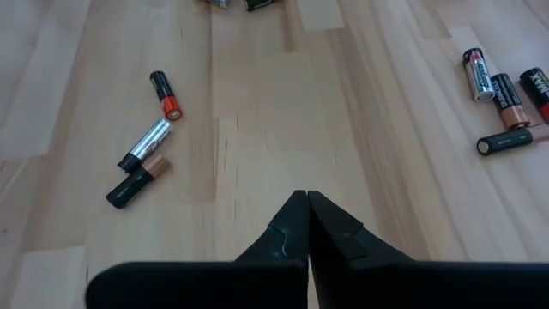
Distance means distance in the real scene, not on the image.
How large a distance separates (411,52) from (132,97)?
259mm

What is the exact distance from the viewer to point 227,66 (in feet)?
0.854

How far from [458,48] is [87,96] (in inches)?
13.59

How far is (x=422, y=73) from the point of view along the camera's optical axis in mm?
246

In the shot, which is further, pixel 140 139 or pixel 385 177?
pixel 140 139

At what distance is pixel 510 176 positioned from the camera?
7.87 inches

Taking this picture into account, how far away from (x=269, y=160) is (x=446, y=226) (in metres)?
0.130

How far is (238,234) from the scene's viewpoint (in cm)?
19.0

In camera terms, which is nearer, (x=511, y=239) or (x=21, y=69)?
(x=511, y=239)

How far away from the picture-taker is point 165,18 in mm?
296

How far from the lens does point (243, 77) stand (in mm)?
253

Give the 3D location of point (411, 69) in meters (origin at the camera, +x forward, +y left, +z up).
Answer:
(0.249, -0.121, 0.078)

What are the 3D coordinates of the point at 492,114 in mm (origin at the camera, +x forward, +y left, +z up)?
(224, -175, 34)

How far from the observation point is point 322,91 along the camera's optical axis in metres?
0.242

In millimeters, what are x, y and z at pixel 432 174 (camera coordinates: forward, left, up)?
(203, -114, -14)

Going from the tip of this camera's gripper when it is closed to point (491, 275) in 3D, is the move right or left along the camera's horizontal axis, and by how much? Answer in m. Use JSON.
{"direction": "right", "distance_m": 0.016}

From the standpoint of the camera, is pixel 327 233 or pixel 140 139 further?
pixel 140 139

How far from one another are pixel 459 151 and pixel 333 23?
169 mm

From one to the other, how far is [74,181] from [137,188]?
0.193 feet

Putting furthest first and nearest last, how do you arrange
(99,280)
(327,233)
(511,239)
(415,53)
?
(415,53)
(511,239)
(327,233)
(99,280)

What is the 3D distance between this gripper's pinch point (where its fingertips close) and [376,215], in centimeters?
10.3

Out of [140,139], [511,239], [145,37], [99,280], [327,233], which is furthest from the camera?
[145,37]

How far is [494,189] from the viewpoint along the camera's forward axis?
0.644 feet

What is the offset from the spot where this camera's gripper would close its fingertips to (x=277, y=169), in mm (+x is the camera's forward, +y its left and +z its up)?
(102, 10, 8)

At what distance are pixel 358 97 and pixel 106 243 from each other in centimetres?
22.2

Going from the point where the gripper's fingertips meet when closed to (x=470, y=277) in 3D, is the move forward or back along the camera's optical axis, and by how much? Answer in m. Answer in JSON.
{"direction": "back", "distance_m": 0.075}

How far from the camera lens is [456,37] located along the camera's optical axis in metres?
0.264
